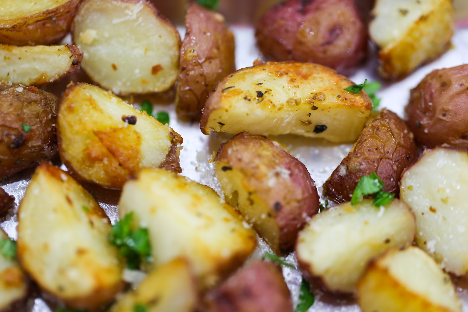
What's the z-distance of the red potato skin near (375, 157) from the camera? Answer: Approximately 6.2 inches.
Tell me how far into the scene the browned potato crust near (267, 187) sits, measured from the camera. Answer: Depth: 5.7 inches.
How far is the red potato skin near (375, 157) from the browned potato crust near (267, 187)? Answer: That's roughly 1.4 inches.
What's the straight distance from the potato wedge near (287, 102) over to pixel (337, 95)? Answer: The distance is about 0.6 inches.
Estimate how far from the lens the potato wedge near (287, 102) is. Answer: Its depth is about 6.1 inches.
Is pixel (128, 29) further back in the scene than pixel (64, 239)? Answer: Yes
